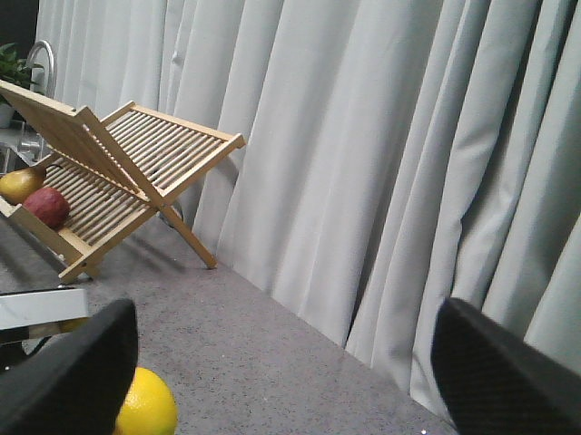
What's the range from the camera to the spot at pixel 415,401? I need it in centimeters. Roughly 60.4 centimeters.
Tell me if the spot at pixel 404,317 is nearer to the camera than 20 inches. no
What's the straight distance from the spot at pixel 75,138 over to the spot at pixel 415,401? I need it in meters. Around 0.666 meters.
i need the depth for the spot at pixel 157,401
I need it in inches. Around 14.4 inches.
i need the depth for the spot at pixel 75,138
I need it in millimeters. The depth is 749 millimeters.
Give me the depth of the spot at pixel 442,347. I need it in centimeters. 11.2 centimeters.
